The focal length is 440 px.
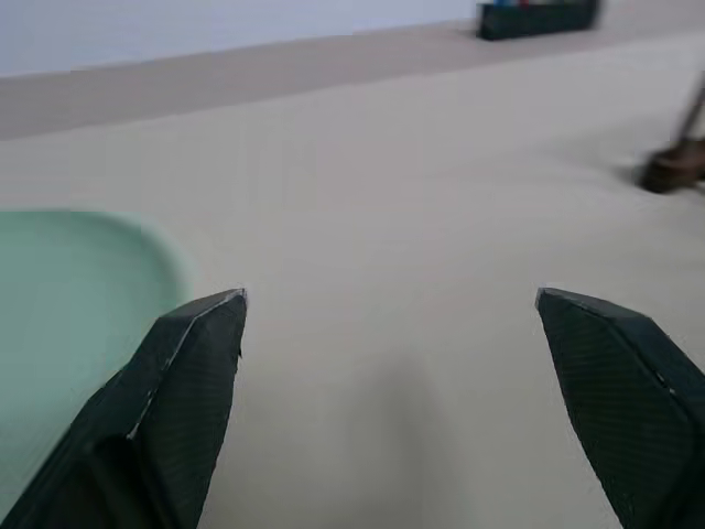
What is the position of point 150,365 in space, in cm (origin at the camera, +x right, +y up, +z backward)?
(-3.0, -1.5, -6.4)

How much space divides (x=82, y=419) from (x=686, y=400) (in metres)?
0.083

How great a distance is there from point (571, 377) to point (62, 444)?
0.088 metres

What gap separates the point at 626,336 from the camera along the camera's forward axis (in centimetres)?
7.0

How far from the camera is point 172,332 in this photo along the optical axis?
2.78 inches

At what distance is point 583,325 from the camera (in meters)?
0.082

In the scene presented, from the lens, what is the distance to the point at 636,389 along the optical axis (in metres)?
0.067

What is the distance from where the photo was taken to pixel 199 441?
71mm

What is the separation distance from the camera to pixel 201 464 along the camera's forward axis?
0.071 meters

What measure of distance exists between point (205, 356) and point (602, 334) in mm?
69

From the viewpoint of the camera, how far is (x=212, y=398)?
0.251 feet

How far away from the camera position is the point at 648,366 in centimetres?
6.5

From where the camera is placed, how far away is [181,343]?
68 millimetres

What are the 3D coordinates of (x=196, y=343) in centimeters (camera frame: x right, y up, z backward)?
(-2.6, -1.3, -7.2)

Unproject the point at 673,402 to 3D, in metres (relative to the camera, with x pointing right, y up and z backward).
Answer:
(0.045, -0.019, -0.060)
